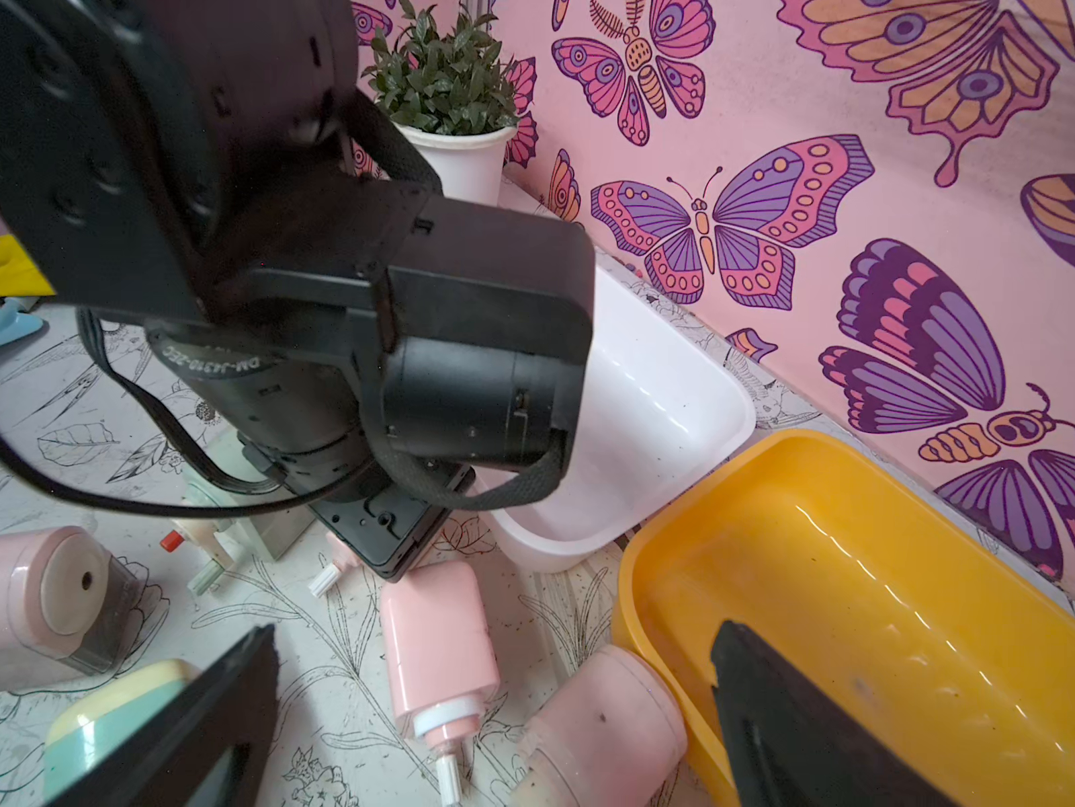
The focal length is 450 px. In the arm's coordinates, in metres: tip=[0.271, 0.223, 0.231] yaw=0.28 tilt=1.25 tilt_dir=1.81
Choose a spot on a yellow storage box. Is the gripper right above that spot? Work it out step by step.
Yellow storage box: pixel (841, 592)
Going straight down, the gripper lands at: (449, 788)
Error right in the picture ≈ 0.291 m
Error up in the picture ≈ 0.117 m
Picture right, in the arm's axes = (cos(yaw), sin(yaw)) = (cos(0.28), sin(0.28)) = (0.961, 0.276)
Picture up, in the arm's axes = (-sin(yaw), cos(yaw)) = (-0.276, 0.961)
Move = error right * picture right + error up * picture up = 0.291 * (0.961, 0.276) + 0.117 * (-0.276, 0.961) = (0.247, 0.193) m
New position = tip + move = (0.271, 0.223) + (0.247, 0.193) = (0.518, 0.416) m
Distance to move = sqrt(0.247^2 + 0.193^2) = 0.313 m
Lined up (within 0.02 m)? 0.313 >= 0.02, so no
